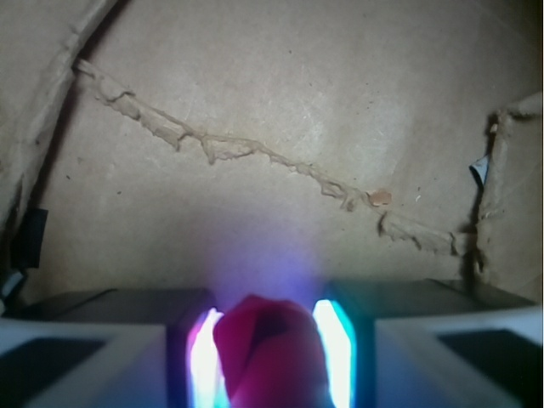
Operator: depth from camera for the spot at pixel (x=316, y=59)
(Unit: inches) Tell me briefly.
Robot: Roughly 2.5 inches.
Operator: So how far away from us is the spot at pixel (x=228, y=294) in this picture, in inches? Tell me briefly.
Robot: Maybe 2.6 inches.
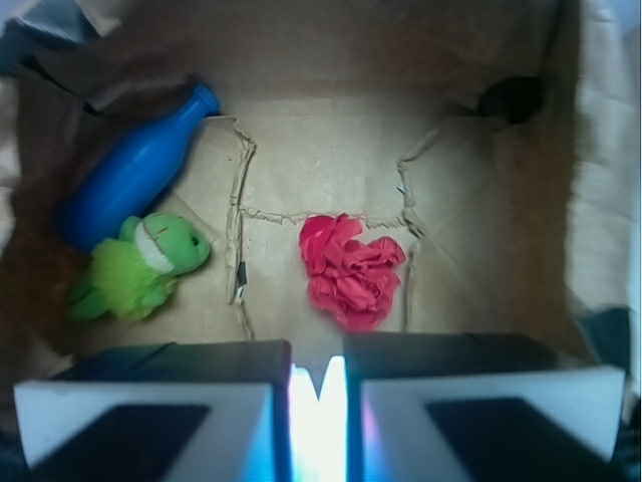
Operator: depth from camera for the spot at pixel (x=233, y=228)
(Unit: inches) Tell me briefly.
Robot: Roughly 7.6 inches.
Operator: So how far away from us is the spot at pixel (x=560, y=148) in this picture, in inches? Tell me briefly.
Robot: Maybe 5.5 inches.
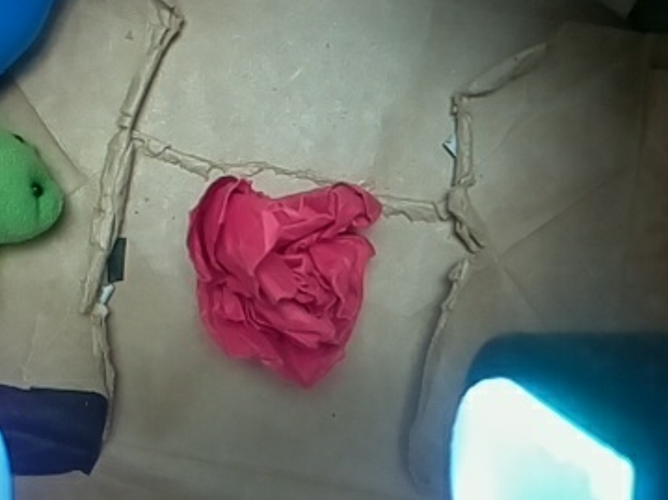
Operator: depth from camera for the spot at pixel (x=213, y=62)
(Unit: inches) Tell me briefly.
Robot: Roughly 7.3 inches.
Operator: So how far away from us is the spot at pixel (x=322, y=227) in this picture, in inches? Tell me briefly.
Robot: Maybe 6.6 inches.
